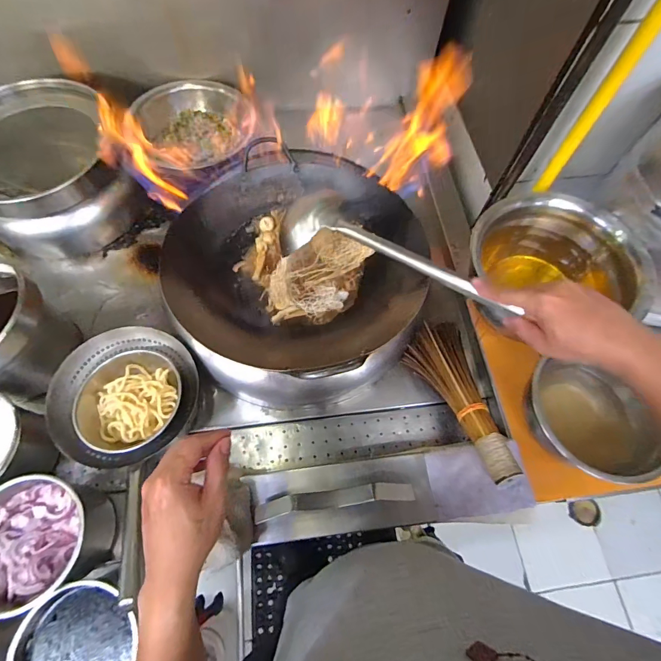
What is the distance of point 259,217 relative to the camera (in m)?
0.727

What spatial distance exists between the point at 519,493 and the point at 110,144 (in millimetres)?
842

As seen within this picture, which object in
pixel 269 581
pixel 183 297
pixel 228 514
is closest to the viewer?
pixel 228 514

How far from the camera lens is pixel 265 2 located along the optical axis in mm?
730

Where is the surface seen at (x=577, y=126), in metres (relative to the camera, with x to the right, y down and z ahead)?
(0.421, -0.348, 0.627)

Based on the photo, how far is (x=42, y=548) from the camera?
505 mm

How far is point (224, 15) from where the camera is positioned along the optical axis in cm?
76.4

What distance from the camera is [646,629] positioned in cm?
114.5

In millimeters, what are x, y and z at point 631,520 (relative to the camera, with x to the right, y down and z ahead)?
(994, 629, 1214)

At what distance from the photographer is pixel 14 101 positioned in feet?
2.442

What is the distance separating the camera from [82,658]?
472mm

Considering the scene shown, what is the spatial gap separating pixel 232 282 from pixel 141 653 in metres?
0.513

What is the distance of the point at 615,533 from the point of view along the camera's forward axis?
1230 millimetres

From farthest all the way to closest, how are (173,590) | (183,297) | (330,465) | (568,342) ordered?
(330,465)
(183,297)
(568,342)
(173,590)

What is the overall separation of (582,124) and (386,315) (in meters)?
0.461

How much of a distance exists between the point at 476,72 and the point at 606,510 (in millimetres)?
1409

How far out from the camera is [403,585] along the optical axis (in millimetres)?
357

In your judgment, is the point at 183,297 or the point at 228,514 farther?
the point at 183,297

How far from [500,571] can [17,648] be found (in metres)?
1.291

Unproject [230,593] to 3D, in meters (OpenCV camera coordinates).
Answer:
(-0.294, 0.776, 1.085)

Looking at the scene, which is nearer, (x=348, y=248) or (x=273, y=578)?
(x=348, y=248)

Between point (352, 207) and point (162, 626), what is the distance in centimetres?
64.4

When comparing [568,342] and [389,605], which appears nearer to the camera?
[389,605]
